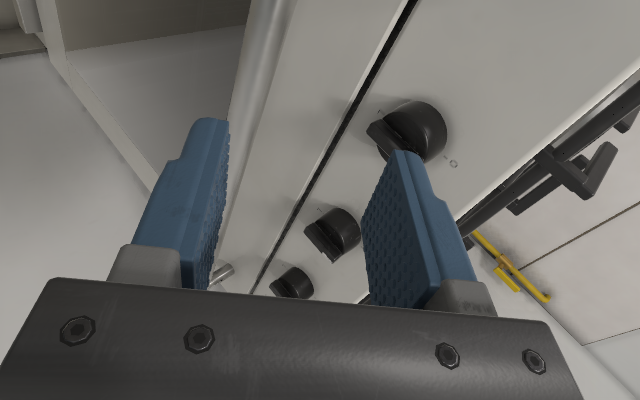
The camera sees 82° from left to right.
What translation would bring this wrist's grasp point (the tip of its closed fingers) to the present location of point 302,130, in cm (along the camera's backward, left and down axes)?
(-15.9, 0.8, -4.7)

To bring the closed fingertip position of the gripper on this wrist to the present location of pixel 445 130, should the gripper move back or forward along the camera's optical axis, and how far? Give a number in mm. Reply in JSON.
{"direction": "forward", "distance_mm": 80}

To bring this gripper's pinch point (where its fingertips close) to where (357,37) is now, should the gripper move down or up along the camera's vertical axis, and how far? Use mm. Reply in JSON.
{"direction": "up", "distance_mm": 89}

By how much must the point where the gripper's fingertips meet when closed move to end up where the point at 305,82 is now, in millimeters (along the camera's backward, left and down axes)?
(-135, 5, -77)

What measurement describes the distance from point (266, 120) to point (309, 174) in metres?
0.060

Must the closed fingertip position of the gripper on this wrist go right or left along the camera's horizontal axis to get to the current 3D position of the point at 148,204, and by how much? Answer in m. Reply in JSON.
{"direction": "left", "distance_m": 0.033}

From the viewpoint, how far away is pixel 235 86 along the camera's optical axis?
0.732 ft

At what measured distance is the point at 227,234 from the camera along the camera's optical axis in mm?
469

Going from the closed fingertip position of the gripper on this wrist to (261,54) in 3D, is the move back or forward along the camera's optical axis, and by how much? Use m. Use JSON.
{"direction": "forward", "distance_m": 0.069}

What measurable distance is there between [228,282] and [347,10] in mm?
421

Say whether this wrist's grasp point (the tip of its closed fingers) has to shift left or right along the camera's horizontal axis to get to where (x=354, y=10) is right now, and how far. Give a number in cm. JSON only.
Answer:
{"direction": "right", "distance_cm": 2.6}

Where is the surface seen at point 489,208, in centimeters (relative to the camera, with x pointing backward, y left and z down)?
(-26.7, -12.2, 0.6)

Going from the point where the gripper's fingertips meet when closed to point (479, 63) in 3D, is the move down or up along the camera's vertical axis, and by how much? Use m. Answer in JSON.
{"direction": "up", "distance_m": 0.061}

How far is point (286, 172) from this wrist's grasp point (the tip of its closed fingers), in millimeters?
199

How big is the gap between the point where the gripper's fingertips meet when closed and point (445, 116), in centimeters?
11.8

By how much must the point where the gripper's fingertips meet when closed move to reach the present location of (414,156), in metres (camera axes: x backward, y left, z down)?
(0.010, -0.037, -0.006)

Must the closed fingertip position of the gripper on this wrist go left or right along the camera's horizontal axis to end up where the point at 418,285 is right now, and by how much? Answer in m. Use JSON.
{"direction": "right", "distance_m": 0.030}

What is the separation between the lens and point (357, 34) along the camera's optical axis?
8.70 inches

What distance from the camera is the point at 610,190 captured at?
688 millimetres

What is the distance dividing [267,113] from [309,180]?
6.6 centimetres
